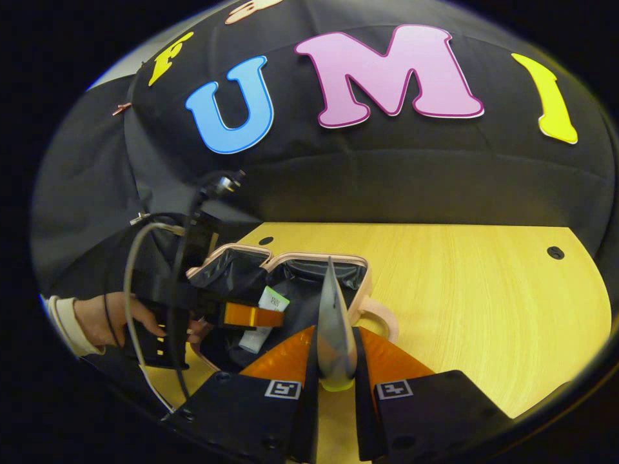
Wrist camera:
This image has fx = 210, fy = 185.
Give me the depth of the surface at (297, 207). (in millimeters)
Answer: roughly 651 millimeters
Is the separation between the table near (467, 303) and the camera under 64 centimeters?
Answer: yes
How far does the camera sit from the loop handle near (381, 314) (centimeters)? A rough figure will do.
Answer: roughly 28 centimeters
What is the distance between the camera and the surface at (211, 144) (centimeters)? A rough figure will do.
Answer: roughly 56 centimeters
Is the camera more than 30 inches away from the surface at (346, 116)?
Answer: no
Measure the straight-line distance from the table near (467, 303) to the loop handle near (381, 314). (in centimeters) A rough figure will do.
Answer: roughly 16 centimeters
